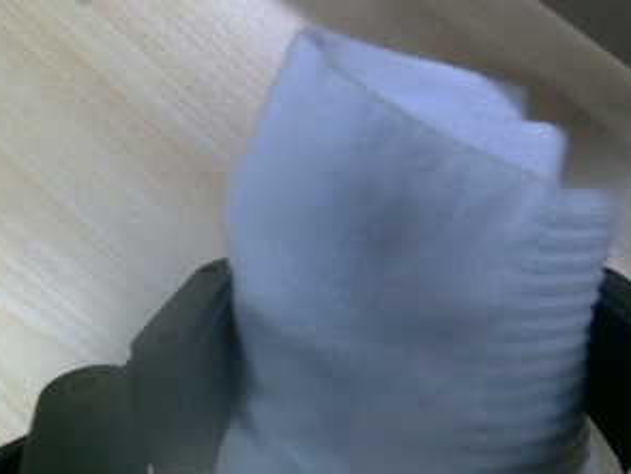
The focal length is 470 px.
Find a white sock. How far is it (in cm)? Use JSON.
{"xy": [408, 312], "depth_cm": 7.6}
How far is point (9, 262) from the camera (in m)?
0.115
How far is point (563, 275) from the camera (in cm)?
7.9
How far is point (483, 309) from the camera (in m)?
0.076
